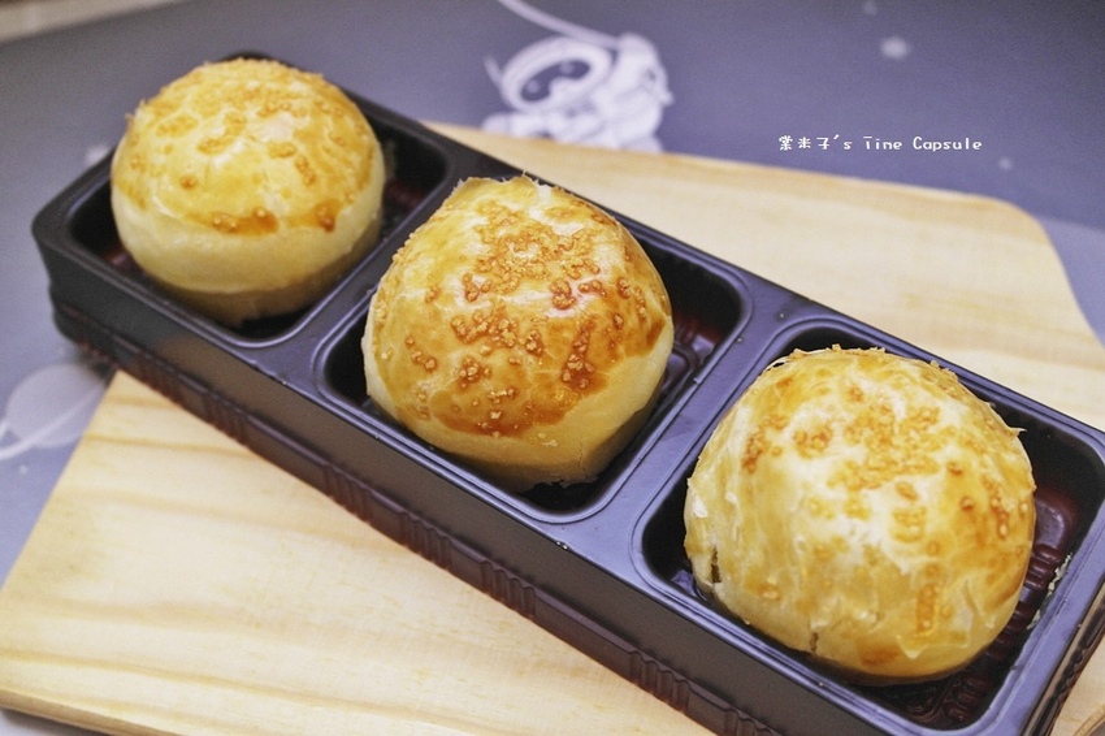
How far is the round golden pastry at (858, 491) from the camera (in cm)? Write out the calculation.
Endpoints: (683, 511), (1035, 511)
Actual size ≈ 5.8 cm
Size in pixels = 1035 - 683 = 352 px
Focal length ≈ 1500 px
Depth = focal length · actual size / size in pixels = 1500 · 5.8 / 352 = 24.7 cm
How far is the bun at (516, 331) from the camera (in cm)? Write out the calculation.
Endpoints: (385, 270), (653, 404)
Actual size ≈ 5.5 cm
Size in pixels = √((653 - 385)² + (404 - 270)²) = 300 px
Depth = focal length · actual size / size in pixels = 1500 · 5.5 / 300 = 27.5 cm
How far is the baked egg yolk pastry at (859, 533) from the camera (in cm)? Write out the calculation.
Endpoints: (683, 513), (1036, 513)
Actual size ≈ 5.8 cm
Size in pixels = 1036 - 683 = 353 px
Depth = focal length · actual size / size in pixels = 1500 · 5.8 / 353 = 24.6 cm
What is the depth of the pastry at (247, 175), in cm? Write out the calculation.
Endpoints: (109, 187), (385, 187)
Actual size ≈ 5.7 cm
Size in pixels = 385 - 109 = 276 px
Depth = focal length · actual size / size in pixels = 1500 · 5.7 / 276 = 31.0 cm
